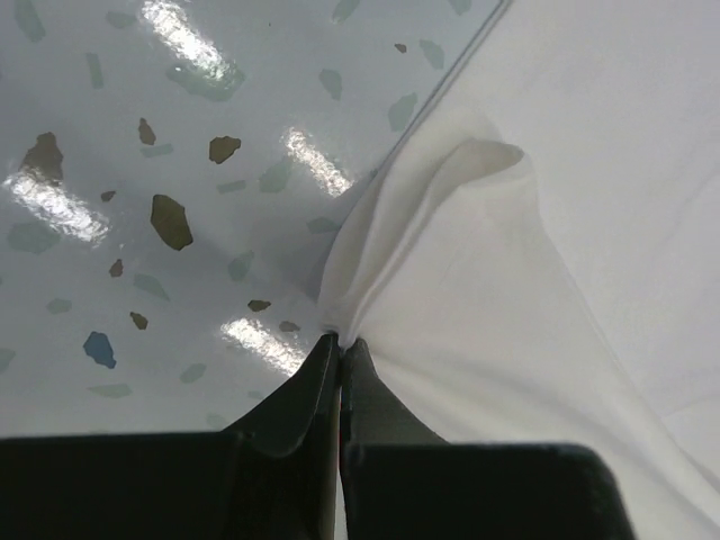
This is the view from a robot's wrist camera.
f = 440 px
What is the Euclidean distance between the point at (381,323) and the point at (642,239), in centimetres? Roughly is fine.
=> 16 centimetres
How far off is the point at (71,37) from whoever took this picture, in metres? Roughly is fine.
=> 0.14 metres
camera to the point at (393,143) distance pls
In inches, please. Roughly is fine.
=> 7 inches
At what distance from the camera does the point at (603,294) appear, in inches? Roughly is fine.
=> 10 inches
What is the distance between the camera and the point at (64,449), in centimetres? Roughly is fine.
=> 3 centimetres
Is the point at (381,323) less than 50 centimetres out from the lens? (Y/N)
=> Y
